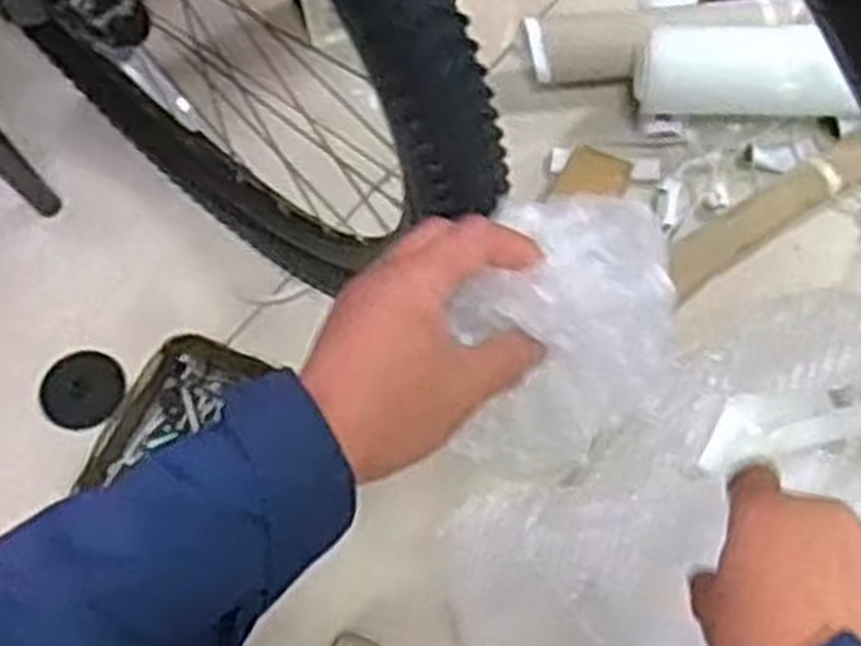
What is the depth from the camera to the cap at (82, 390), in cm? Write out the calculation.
Edge pixels: (38, 390), (125, 390)
Actual size across the line of sight ≈ 7.0 cm
Size in the image = 125 − 38 = 87 px
Focal length ≈ 1120 px
Distance from the camera = focal length × actual size ÷ size in the image = 1120 × 7.0 ÷ 87 = 90.1 cm
